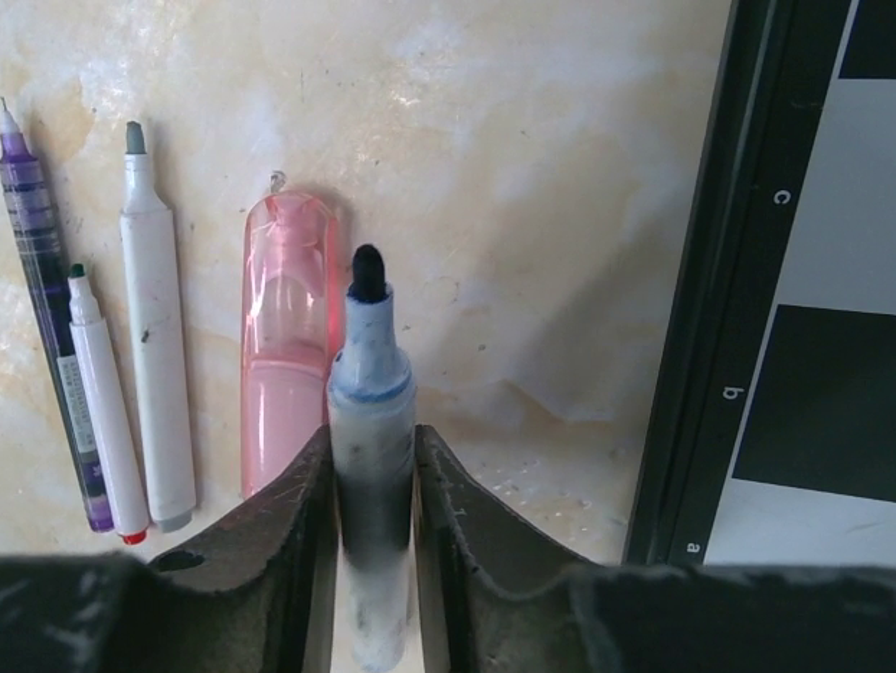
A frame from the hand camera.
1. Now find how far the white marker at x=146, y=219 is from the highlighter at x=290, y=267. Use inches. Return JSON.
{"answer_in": 1.5}
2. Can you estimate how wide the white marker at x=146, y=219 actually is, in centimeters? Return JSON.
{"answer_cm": 1.2}
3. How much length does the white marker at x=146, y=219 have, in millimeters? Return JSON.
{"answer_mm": 110}
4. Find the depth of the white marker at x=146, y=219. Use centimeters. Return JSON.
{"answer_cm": 14.6}
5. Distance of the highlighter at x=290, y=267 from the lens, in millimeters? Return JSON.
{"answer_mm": 138}
